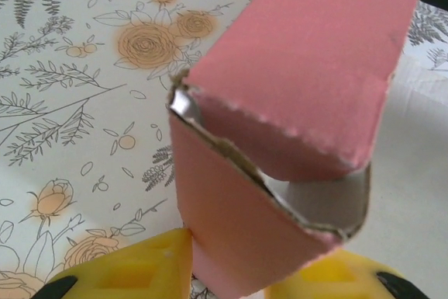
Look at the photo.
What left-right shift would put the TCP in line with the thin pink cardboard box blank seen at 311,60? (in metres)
Right 0.014m.
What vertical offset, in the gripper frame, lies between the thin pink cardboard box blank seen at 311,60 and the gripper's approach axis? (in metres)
Up 0.060m.
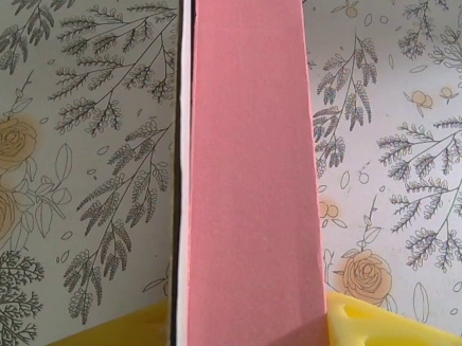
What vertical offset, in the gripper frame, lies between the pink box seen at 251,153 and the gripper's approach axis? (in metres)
Up 0.036m.
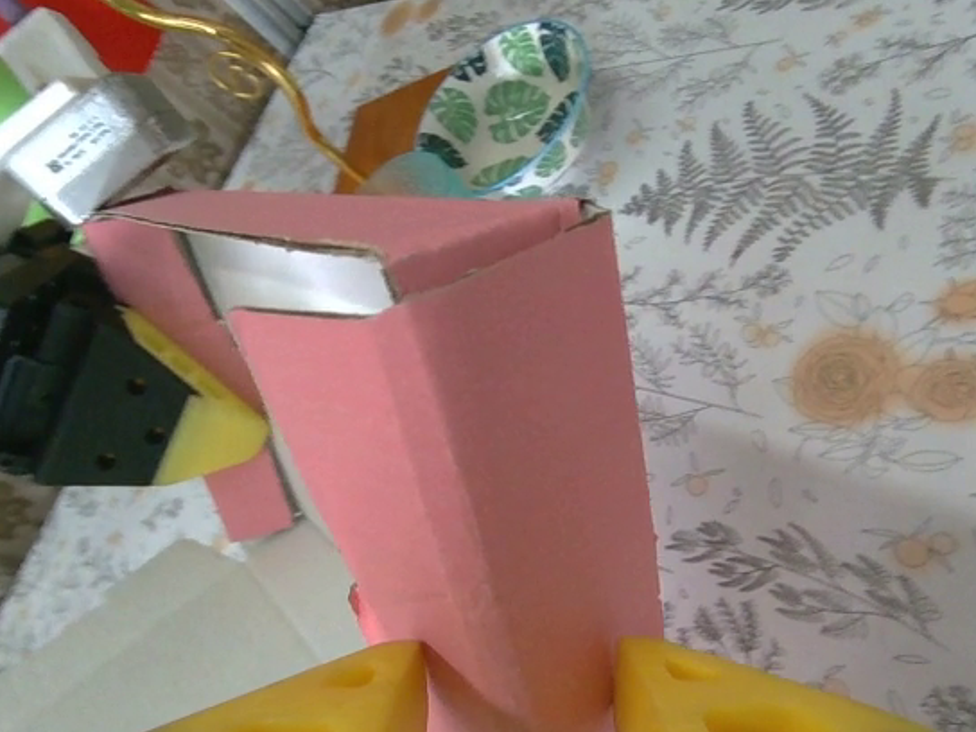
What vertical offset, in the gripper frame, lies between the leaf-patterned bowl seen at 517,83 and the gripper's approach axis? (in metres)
Up 0.069m.
